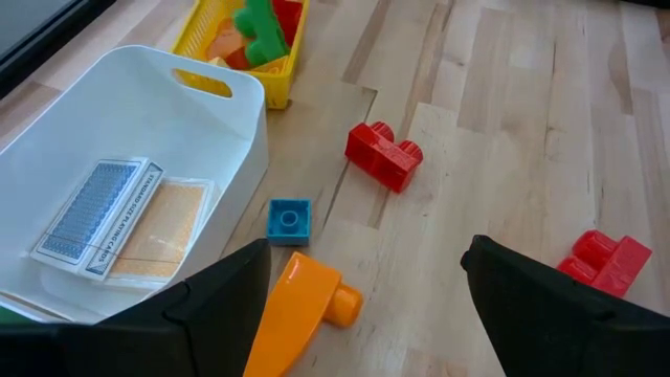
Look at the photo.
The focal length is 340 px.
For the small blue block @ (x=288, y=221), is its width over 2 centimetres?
yep

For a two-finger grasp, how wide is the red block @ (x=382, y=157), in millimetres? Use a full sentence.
To fit around the red block @ (x=382, y=157), the fingers should spread 42 millimetres.

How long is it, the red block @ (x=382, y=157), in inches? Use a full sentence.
The real-world length of the red block @ (x=382, y=157) comes to approximately 2.5 inches.

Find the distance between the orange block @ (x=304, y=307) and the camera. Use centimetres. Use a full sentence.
The orange block @ (x=304, y=307) sits 22.1 centimetres from the camera.

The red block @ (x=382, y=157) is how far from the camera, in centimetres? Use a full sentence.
The red block @ (x=382, y=157) sits 28.4 centimetres from the camera.

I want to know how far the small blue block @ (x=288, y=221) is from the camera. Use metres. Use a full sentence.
From the viewpoint of this photo, the small blue block @ (x=288, y=221) is 0.268 metres away.

